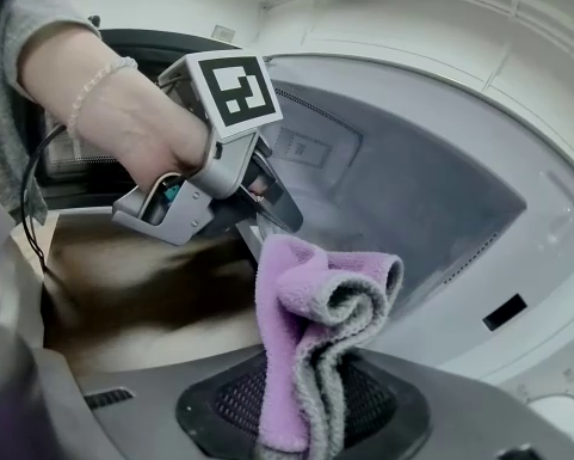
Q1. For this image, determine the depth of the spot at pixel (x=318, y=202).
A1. Roughly 417mm

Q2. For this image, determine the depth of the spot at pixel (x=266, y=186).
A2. Roughly 179mm

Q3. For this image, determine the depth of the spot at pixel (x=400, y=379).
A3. Roughly 50mm

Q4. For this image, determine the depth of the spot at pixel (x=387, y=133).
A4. Roughly 271mm

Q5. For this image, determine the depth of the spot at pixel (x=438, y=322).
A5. Roughly 74mm

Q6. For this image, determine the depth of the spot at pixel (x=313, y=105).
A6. Roughly 264mm

